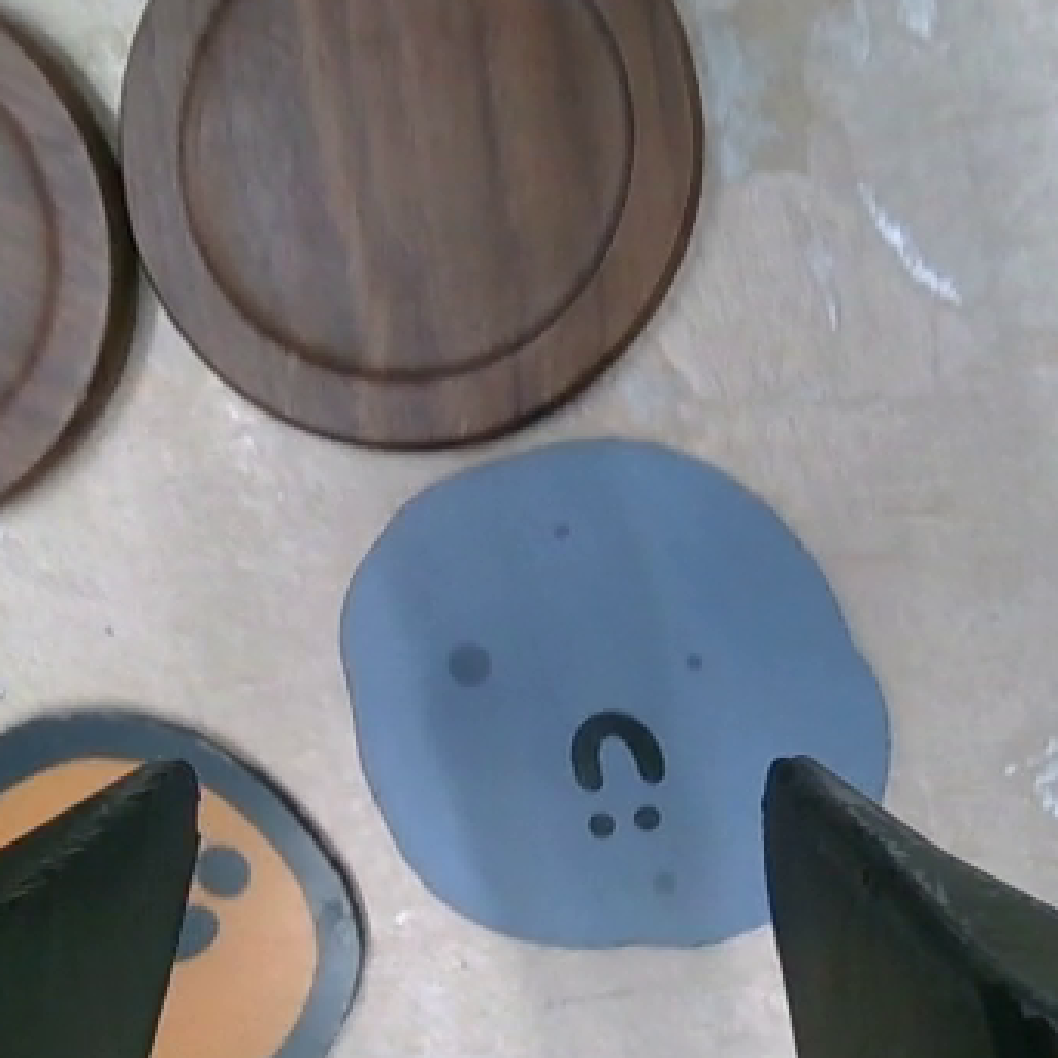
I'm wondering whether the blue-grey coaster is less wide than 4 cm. No
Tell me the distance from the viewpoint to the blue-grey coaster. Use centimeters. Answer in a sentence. The estimated depth of the blue-grey coaster from the camera is 19.3 cm.
